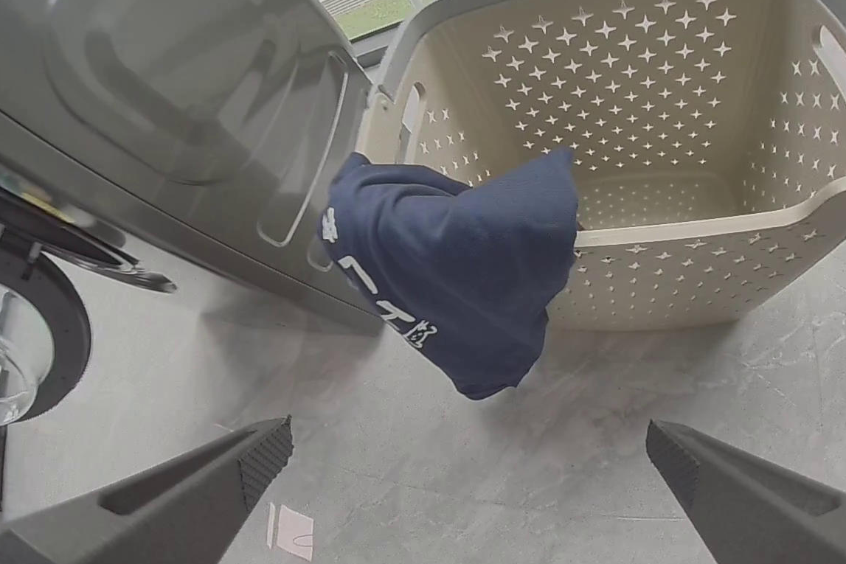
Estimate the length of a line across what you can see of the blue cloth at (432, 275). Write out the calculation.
True size: about 14.1 cm
Endpoints: (350, 277), (569, 273)
Apparent size = sqrt((569 - 350)^2 + (277 - 273)^2) = 219 px
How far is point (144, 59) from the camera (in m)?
0.26
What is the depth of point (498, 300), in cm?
23.4
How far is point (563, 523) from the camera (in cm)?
39.2
